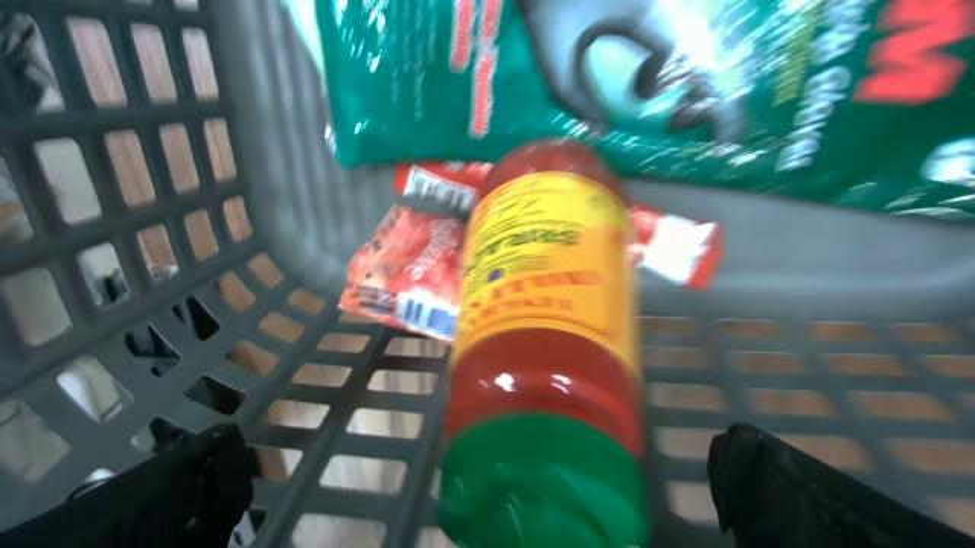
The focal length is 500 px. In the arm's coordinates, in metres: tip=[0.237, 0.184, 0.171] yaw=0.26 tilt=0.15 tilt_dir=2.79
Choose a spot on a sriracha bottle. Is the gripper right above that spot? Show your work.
Sriracha bottle: pixel (543, 478)
Going straight down, the gripper lands at: (497, 381)
Gap right in the image ≈ 0.011 m
Gap up in the image ≈ -0.008 m
Image right, in the arm's axes = (cos(yaw), sin(yaw)) = (cos(0.26), sin(0.26)) = (0.966, 0.257)
Image up, in the arm's axes = (-sin(yaw), cos(yaw)) = (-0.257, 0.966)
Move = gap right × image right + gap up × image up = 0.011 × (0.966, 0.257) + (-0.008) × (-0.257, 0.966) = (0.013, -0.005) m
Goal = tip + move = (0.237, 0.184) + (0.013, -0.005) = (0.250, 0.179) m
Distance to move = √(0.013² + (-0.005)²) = 0.014 m
Lined up (within 0.02 m)? 0.014 < 0.02, so yes
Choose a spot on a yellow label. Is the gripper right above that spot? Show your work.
Yellow label: pixel (546, 259)
Going straight down, the gripper lands at: (497, 381)
Gap right in the image ≈ 0.009 m
Gap up in the image ≈ 0.019 m
Image right, in the arm's axes = (cos(yaw), sin(yaw)) = (cos(0.26), sin(0.26)) = (0.966, 0.257)
Image up, in the arm's axes = (-sin(yaw), cos(yaw)) = (-0.257, 0.966)
Move = gap right × image right + gap up × image up = 0.009 × (0.966, 0.257) + 0.019 × (-0.257, 0.966) = (0.004, 0.021) m
Goal = tip + move = (0.237, 0.184) + (0.004, 0.021) = (0.241, 0.205) m
Distance to move = √(0.004² + 0.021²) = 0.021 m
Lined up (within 0.02 m)? 0.021 ≥ 0.02, so no
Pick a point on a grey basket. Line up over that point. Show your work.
Grey basket: pixel (817, 350)
Going straight down, the gripper lands at: (497, 381)
Gap right in the image ≈ 0.127 m
Gap up in the image ≈ -0.038 m, ignoring height (the point only appears above the landing spot because of the viewpoint)
Image right, in the arm's axes = (cos(yaw), sin(yaw)) = (cos(0.26), sin(0.26)) = (0.966, 0.257)
Image up, in the arm's axes = (-sin(yaw), cos(yaw)) = (-0.257, 0.966)
Move = gap right × image right + gap up × image up = 0.127 × (0.966, 0.257) + (-0.038) × (-0.257, 0.966) = (0.132, -0.004) m
Goal = tip + move = (0.237, 0.184) + (0.132, -0.004) = (0.369, 0.180) m
Distance to move = √(0.132² + (-0.004)²) = 0.132 m
Lined up to begin with (within 0.02 m)? 0.132 ≥ 0.02, so no
